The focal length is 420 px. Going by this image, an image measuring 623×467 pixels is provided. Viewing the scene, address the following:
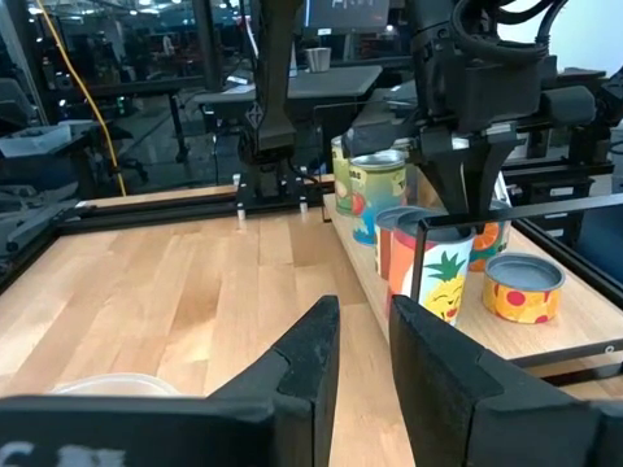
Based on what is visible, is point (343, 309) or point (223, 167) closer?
point (343, 309)

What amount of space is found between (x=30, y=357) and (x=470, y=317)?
0.434m

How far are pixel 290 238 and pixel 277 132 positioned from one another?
0.550 feet

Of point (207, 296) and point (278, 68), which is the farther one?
point (278, 68)

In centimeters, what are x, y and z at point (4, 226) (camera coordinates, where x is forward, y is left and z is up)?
(307.2, 221.7, 5.2)

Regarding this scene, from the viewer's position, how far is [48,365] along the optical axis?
41.8cm

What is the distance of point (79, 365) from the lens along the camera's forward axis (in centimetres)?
41.5

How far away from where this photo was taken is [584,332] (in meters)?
0.330

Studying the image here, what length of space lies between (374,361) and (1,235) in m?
3.364

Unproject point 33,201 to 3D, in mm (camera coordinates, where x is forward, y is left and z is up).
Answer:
(2718, 1780, 204)

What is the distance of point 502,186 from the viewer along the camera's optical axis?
0.674 meters

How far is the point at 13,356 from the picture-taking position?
43.5 cm

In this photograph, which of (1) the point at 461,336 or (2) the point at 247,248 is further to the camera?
(2) the point at 247,248

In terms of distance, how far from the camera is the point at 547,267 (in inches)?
14.23

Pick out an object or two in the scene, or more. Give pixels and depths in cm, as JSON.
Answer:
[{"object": "tall pineapple can", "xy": [428, 265], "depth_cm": 31.1}]

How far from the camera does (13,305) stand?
523 millimetres

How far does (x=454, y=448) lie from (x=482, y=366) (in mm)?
13

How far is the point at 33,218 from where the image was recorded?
9.672ft
